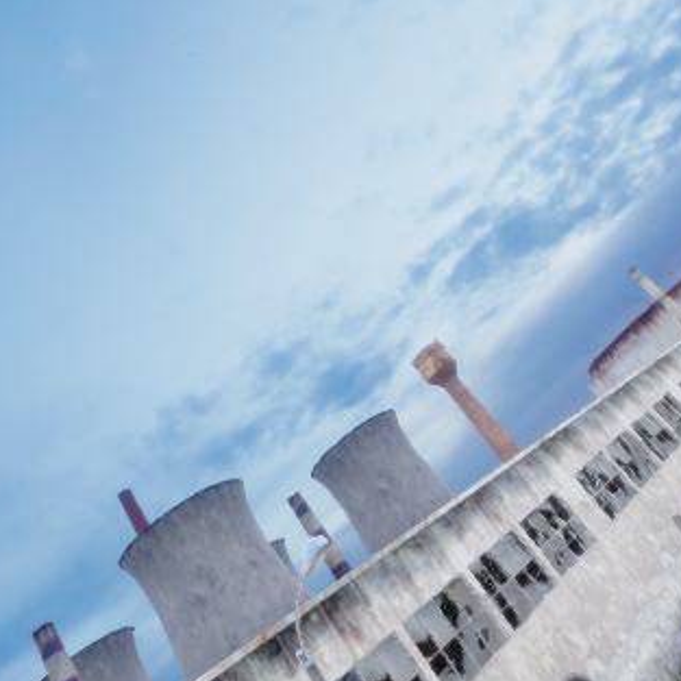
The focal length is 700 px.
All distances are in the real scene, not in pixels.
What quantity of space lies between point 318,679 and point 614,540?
67.7ft

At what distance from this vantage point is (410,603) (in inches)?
957

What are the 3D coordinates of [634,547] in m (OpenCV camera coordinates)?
(13.25, 8.96, 32.59)

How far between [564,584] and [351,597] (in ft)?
33.1

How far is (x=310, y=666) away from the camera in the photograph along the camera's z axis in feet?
52.7

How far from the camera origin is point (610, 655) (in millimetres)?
27426

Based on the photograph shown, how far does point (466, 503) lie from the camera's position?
28.8 m

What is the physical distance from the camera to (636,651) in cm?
2827

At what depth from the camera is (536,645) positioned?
2593 cm

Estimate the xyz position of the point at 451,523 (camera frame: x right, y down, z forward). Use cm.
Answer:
(428, 667, 2767)

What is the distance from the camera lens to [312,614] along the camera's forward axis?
2222 cm

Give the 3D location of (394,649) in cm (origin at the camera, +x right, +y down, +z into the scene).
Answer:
(416, 2206, 5511)

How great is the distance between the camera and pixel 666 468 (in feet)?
127

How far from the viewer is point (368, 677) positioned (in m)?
43.4

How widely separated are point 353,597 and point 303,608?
88.3 inches
